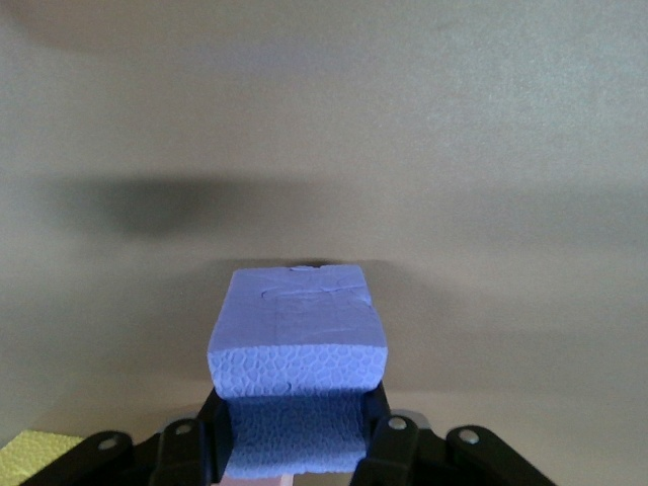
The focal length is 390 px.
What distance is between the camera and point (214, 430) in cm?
12.0

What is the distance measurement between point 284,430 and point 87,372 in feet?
0.553

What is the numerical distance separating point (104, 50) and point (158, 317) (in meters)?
0.142

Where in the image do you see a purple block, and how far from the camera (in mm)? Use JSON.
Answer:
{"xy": [298, 349], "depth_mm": 128}

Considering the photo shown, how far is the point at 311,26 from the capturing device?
18.0cm

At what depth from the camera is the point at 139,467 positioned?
10.4 centimetres

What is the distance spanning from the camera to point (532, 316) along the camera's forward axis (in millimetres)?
207

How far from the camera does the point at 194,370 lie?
232mm

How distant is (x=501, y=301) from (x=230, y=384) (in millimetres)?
147

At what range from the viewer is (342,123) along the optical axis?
0.620ft

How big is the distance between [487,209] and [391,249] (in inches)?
2.03

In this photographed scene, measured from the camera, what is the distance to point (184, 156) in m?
0.197

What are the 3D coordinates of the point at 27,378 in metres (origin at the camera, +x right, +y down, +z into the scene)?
(-0.188, 0.084, 0.244)

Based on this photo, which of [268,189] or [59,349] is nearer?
[268,189]

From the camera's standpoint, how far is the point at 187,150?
7.74 inches

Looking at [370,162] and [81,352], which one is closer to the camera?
[370,162]

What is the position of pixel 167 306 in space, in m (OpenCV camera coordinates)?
(-0.090, 0.035, 0.221)
